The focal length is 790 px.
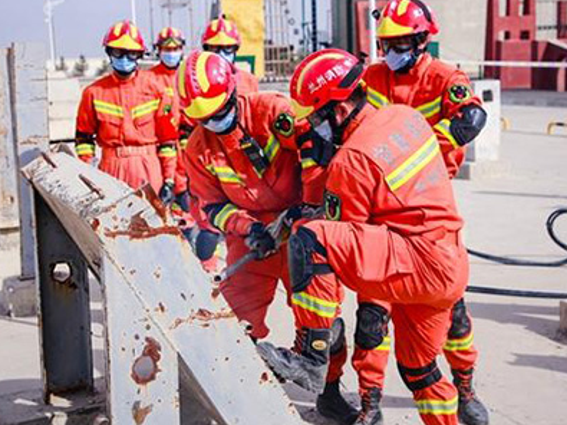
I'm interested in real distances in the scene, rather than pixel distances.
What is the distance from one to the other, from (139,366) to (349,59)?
66.4 inches

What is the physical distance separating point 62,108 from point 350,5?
26.4m

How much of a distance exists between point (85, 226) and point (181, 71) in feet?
5.39

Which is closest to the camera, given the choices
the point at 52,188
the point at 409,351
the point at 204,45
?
the point at 52,188

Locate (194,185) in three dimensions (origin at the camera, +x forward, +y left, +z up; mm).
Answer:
(4087, 457, 137)

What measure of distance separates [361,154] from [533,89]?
24940mm

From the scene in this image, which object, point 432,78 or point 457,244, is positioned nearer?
point 457,244

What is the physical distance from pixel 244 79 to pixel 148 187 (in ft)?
13.3

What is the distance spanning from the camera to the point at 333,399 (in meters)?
3.94

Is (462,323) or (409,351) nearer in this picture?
(409,351)

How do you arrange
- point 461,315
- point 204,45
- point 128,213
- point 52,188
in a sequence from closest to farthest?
point 128,213 → point 52,188 → point 461,315 → point 204,45

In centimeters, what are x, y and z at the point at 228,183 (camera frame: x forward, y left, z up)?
(390, 27, 14)

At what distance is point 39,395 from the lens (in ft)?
12.1

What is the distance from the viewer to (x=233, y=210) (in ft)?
12.8

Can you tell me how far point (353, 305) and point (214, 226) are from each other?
197 cm

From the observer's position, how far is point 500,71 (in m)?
26.7

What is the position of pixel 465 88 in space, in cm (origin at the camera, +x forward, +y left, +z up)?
(437, -101, 69)

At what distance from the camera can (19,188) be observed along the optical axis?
18.2 ft

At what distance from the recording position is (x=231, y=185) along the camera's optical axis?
3909mm

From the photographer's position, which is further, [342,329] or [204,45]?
[204,45]

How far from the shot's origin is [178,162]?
648cm

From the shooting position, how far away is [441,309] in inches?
120

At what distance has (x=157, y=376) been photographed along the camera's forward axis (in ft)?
7.02
